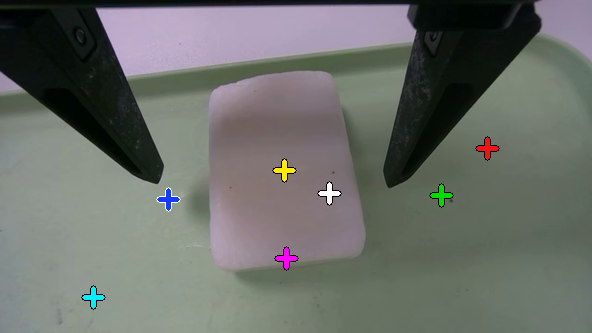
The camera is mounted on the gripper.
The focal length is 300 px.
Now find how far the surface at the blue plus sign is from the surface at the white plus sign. 8.1 cm.
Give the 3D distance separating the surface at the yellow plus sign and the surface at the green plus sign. 7.9 cm.
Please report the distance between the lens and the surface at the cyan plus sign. 13.0 cm.
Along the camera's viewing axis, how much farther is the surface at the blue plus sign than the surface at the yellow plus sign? 2.7 cm.
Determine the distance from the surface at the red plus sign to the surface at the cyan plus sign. 19.9 cm.
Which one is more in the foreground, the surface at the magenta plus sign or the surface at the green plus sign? The surface at the magenta plus sign.
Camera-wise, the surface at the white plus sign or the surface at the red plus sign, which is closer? The surface at the white plus sign.
